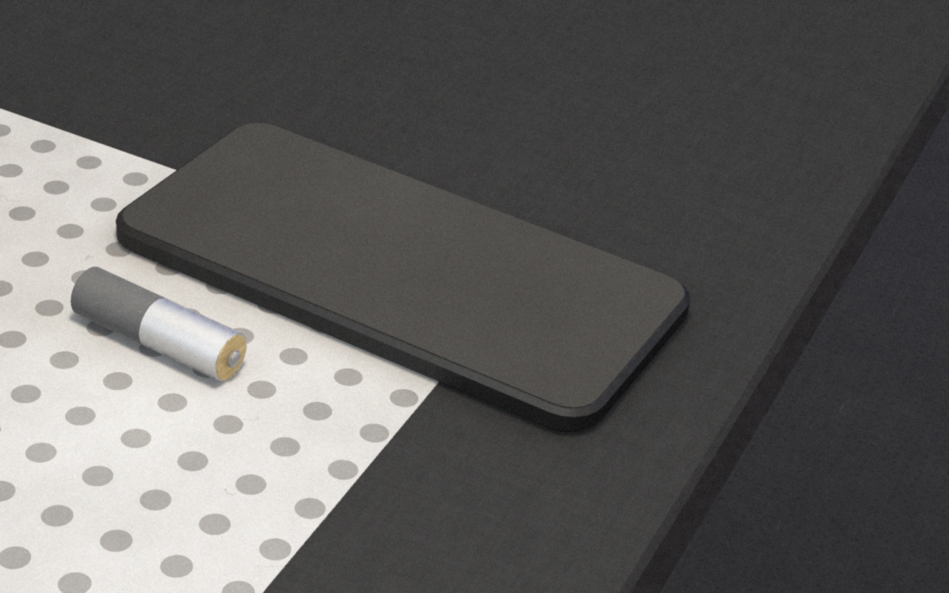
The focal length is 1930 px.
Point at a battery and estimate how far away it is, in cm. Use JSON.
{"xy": [159, 323], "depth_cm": 51.7}
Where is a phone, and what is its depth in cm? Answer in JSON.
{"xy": [411, 273], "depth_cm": 55.3}
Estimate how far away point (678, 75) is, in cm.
68.1
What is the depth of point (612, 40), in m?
0.70
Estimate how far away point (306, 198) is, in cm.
58.0
